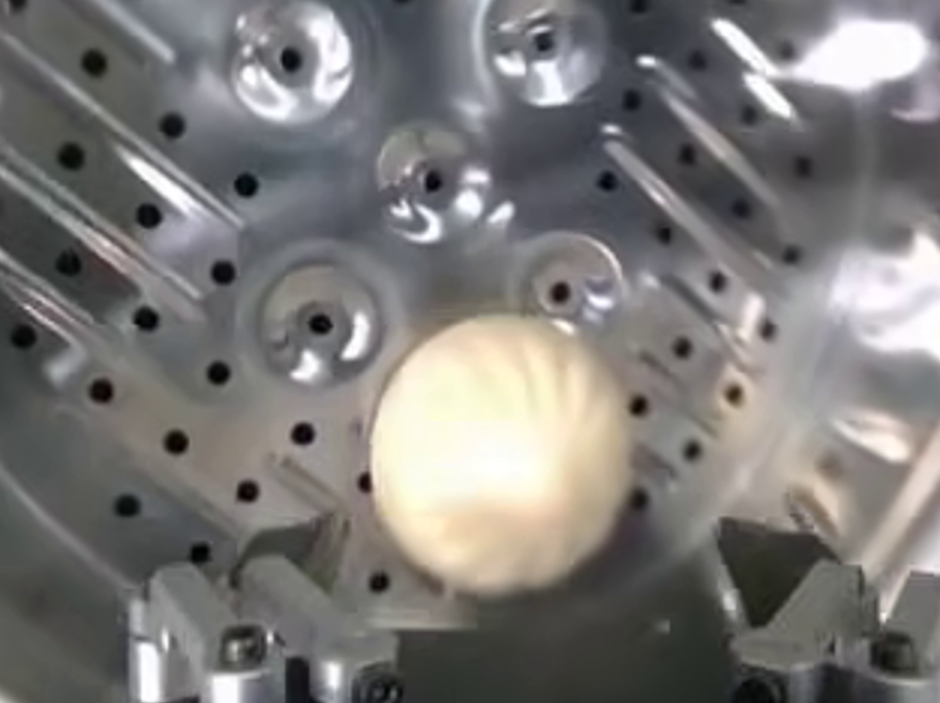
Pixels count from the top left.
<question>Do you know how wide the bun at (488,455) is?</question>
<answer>Around 2.9 inches.</answer>
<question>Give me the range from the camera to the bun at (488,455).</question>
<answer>Around 10.4 inches.</answer>
